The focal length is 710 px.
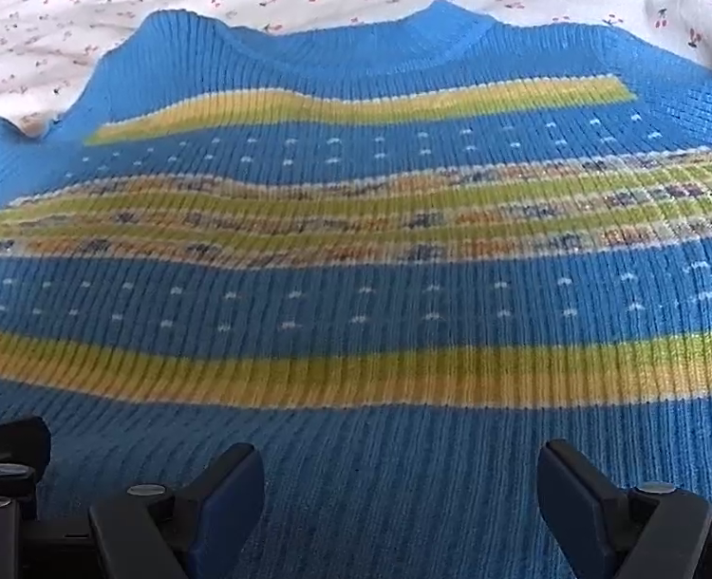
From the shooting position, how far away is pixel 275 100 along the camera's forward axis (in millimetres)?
333

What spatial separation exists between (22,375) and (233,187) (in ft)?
0.395

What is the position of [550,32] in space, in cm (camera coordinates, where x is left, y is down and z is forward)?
(-10.1, -13.5, 34.5)

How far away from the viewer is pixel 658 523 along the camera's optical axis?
0.081 metres

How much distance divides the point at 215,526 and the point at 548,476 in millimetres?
59

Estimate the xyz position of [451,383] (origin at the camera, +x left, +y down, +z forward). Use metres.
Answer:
(-0.028, 0.028, 0.205)

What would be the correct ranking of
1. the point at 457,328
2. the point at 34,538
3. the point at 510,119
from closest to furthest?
the point at 34,538, the point at 457,328, the point at 510,119

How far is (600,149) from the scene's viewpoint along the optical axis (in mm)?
269

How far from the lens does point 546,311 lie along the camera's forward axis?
0.706 ft

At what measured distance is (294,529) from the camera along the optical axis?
0.177m

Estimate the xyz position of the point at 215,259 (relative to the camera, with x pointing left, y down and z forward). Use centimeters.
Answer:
(5.3, -1.1, 26.2)

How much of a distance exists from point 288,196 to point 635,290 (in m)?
0.150

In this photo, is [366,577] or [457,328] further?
[457,328]

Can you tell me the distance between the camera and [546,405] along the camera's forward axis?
194 millimetres

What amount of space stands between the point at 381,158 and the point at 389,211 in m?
0.034

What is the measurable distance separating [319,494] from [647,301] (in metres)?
0.116

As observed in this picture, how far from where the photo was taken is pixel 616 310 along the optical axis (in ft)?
0.688

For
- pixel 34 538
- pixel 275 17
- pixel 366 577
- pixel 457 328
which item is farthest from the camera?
pixel 275 17

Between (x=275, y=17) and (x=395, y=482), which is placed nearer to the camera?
(x=395, y=482)

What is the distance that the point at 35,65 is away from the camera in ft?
1.599

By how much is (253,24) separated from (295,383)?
1.100 feet

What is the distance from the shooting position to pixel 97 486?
0.183 metres

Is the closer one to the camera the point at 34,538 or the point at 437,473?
the point at 34,538
